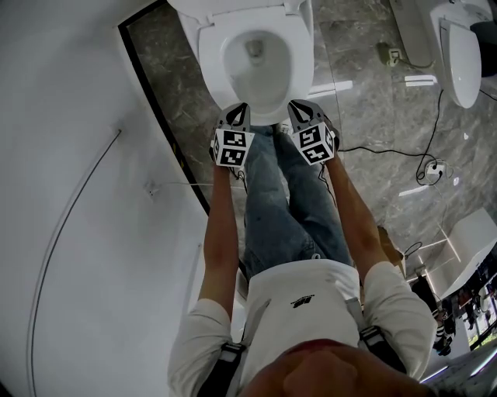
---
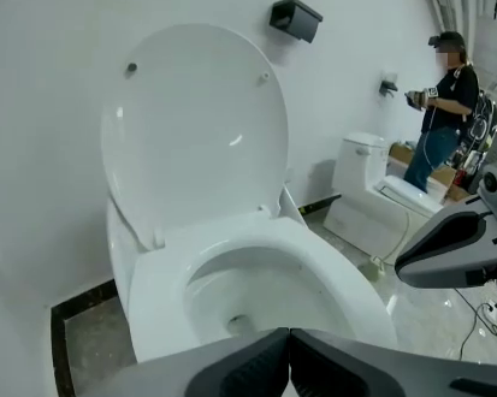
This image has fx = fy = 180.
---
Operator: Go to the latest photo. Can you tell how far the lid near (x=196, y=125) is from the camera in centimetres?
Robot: 35.3 centimeters.
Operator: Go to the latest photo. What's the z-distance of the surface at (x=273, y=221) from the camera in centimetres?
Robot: 40.8 centimeters.
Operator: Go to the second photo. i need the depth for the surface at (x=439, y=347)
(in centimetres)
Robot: 35.0 centimeters.
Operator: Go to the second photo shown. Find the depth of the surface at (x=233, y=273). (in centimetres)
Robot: 40.5 centimeters.
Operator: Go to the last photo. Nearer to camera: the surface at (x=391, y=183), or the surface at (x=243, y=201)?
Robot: The surface at (x=243, y=201).
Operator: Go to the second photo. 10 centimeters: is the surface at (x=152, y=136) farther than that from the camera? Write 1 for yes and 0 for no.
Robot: 1
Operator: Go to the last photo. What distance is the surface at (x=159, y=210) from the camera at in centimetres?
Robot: 34.8 centimeters.
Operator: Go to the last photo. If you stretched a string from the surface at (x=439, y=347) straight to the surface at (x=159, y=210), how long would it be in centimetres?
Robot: 118.0 centimeters.
